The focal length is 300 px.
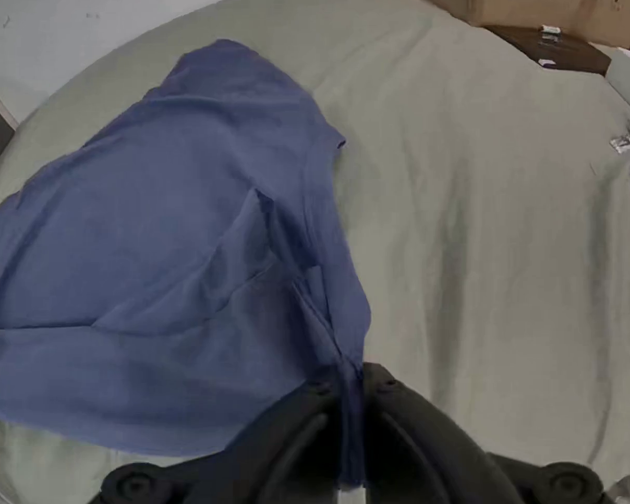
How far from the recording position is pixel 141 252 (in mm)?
222

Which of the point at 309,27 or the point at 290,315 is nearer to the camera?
the point at 290,315

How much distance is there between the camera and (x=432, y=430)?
0.206 ft

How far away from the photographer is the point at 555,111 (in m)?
0.227

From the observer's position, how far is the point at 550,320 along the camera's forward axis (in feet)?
0.478

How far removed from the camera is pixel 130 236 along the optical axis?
232 millimetres

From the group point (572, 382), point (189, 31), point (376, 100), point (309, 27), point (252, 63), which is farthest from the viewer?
point (189, 31)

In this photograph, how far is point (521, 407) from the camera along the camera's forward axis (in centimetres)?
12.8

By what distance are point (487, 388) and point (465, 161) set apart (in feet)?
0.569

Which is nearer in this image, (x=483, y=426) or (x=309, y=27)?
(x=483, y=426)

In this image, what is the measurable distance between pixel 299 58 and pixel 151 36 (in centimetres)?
66.3

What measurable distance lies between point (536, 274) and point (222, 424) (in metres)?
0.222

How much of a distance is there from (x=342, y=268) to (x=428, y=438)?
125 mm

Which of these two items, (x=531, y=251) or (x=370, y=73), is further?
(x=370, y=73)

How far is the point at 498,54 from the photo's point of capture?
29.3cm

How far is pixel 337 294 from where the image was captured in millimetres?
175

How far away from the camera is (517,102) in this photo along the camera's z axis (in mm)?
240

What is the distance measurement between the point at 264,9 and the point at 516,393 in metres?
0.751

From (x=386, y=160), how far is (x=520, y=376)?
18.5 centimetres

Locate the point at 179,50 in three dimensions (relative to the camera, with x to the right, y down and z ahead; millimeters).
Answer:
(-285, -396, 469)

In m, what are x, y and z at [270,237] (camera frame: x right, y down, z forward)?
(-0.030, -0.010, 0.198)

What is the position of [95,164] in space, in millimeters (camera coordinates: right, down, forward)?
(-272, -103, 292)

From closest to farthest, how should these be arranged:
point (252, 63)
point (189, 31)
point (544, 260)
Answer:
point (544, 260) → point (252, 63) → point (189, 31)
